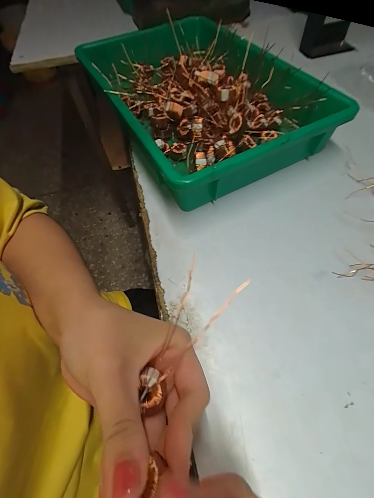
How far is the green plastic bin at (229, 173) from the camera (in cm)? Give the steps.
Edge pixels: (164, 187), (356, 100)
Physical span ~ 31.5 cm
Span in pixels = sqrt((356 - 164)**2 + (187 - 100)**2) = 211 px
Focal length ~ 240 px
Distance from the camera = focal length * physical span / span in pixels = 240 * 31.5 / 211 = 35.8 cm
